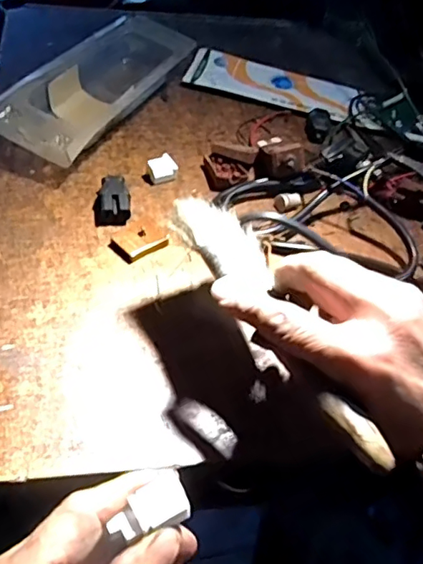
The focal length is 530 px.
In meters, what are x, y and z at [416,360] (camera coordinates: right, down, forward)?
(0.103, 0.039, 0.268)

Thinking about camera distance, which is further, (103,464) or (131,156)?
(131,156)

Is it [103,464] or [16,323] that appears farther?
[16,323]

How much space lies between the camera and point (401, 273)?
442 mm

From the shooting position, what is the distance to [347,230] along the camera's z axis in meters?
0.475

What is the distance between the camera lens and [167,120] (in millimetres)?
544

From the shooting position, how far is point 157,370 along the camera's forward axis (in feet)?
1.136

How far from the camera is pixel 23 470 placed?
0.966 ft

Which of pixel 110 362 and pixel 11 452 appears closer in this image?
pixel 11 452

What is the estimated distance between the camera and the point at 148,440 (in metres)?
0.315

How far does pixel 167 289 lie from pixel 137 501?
0.196m

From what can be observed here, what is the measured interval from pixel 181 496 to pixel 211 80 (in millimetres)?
488

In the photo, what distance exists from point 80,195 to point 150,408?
21.1 cm

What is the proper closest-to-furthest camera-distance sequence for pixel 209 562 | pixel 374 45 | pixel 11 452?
pixel 11 452, pixel 374 45, pixel 209 562

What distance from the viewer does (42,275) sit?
1.280ft

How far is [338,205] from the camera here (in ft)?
1.624

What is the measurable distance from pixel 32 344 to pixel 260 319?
160mm

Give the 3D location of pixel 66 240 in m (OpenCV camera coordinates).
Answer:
(-0.113, -0.032, 0.417)

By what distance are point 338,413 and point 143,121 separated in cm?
38.0

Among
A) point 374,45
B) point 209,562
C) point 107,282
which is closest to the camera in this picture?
point 107,282

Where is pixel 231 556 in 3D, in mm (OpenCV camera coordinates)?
(34, 462, 884)

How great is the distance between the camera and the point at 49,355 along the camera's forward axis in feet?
1.138

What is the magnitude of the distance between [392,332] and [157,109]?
1.250 feet
